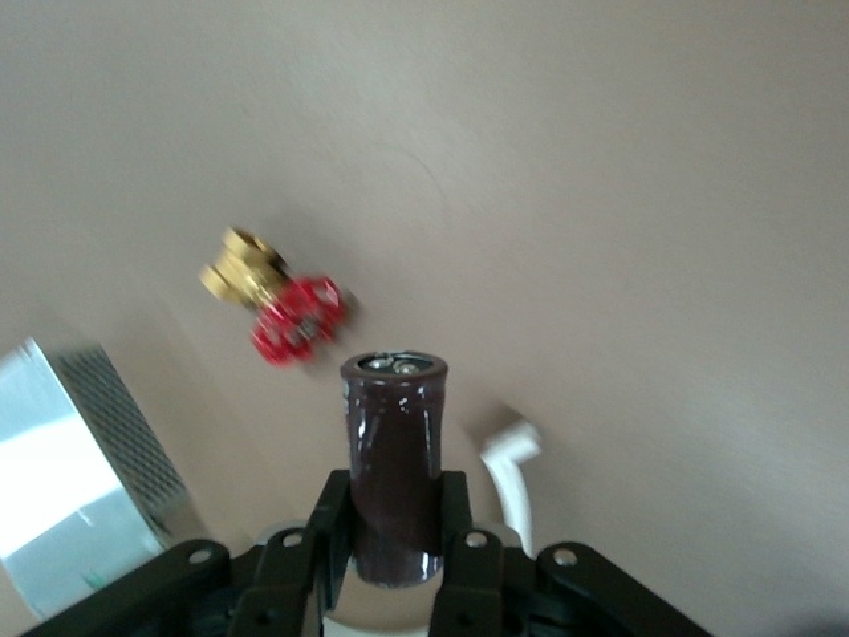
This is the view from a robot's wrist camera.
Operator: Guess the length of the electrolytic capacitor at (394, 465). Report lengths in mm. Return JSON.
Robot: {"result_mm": 66}
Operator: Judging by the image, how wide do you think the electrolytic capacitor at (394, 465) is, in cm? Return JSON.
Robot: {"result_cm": 2.5}
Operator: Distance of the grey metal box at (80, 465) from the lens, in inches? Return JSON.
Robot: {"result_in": 10.9}
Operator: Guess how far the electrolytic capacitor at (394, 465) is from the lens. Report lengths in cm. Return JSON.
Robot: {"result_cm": 13.8}
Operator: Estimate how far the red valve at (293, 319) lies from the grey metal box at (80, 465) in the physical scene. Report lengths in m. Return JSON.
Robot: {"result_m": 0.152}
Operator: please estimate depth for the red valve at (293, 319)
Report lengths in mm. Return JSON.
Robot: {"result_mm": 245}
